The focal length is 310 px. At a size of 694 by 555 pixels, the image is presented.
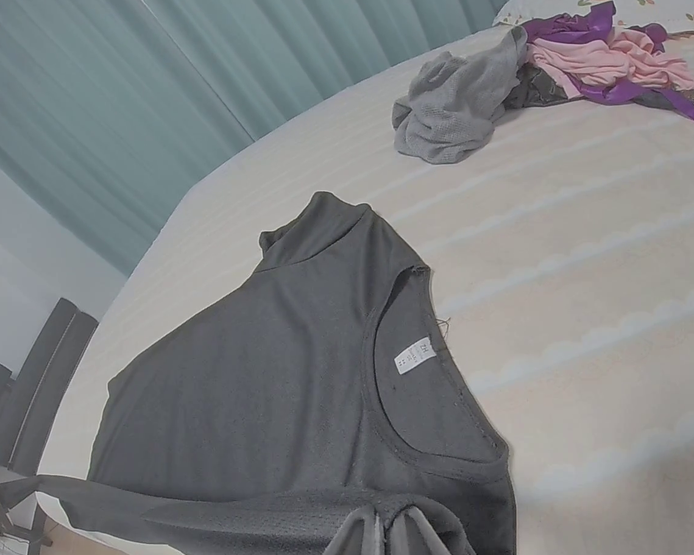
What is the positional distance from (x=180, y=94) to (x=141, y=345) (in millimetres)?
1504

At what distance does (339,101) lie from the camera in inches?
42.07

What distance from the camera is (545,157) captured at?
0.32 meters

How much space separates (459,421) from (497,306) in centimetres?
9.6

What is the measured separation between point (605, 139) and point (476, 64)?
181 millimetres

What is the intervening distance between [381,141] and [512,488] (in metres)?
0.57

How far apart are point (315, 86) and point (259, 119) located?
32.9cm

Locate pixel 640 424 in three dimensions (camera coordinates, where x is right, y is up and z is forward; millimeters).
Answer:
(165, -75, 119)

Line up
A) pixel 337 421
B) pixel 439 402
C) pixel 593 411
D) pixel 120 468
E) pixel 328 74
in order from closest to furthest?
pixel 593 411 < pixel 439 402 < pixel 337 421 < pixel 120 468 < pixel 328 74

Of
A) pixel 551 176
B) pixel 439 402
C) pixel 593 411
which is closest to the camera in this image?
pixel 593 411

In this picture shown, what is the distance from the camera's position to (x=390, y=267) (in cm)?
31.0

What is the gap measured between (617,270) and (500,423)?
14.8cm

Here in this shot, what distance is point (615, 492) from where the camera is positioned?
105mm

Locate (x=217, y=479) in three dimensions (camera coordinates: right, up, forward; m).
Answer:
(-0.129, -0.185, 0.249)

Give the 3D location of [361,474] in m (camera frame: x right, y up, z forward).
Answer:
(0.008, -0.133, 0.186)

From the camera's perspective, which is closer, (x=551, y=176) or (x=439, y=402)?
(x=439, y=402)

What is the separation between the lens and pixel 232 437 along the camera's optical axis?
0.897ft

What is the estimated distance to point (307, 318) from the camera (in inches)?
12.79

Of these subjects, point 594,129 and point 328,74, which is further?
point 328,74

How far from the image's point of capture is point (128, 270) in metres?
2.38

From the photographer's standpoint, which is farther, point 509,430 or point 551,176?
point 551,176

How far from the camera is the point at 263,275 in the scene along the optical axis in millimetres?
429

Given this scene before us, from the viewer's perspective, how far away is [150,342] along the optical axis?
54.0 cm
